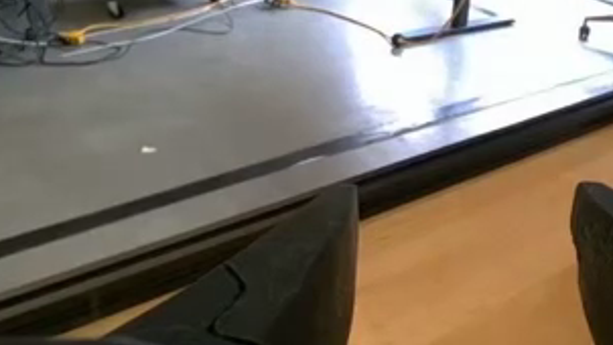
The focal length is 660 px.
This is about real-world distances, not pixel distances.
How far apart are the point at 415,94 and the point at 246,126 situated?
59.1 centimetres

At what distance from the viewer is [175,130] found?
1963mm

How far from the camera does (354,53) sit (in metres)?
2.476

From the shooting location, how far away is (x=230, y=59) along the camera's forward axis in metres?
2.387

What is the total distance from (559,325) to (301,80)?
1992mm

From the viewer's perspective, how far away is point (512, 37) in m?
2.677

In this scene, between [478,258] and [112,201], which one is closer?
[478,258]

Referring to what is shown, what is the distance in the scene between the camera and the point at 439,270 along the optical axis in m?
0.361

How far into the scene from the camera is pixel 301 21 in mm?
2749

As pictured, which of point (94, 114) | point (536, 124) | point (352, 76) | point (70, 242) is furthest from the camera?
point (352, 76)

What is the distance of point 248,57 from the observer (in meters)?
2.407

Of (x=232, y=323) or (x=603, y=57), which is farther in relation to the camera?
(x=603, y=57)

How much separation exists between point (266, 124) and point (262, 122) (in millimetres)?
19

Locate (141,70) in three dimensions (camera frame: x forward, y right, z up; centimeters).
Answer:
(230.1, -55.2, 35.2)

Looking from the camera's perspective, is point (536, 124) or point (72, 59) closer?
point (536, 124)

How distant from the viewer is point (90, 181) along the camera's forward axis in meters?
1.743

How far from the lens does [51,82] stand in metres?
2.211

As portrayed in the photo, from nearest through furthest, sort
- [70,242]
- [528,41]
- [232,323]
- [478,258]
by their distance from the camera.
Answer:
[232,323]
[478,258]
[70,242]
[528,41]

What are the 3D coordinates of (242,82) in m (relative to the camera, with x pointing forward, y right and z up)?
(2.246, -0.209, 0.307)

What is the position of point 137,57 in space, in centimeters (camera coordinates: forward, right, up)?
(237.9, -58.6, 40.7)

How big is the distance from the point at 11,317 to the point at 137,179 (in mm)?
1478

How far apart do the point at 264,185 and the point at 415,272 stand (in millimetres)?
1378

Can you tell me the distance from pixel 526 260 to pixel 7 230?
1.453m
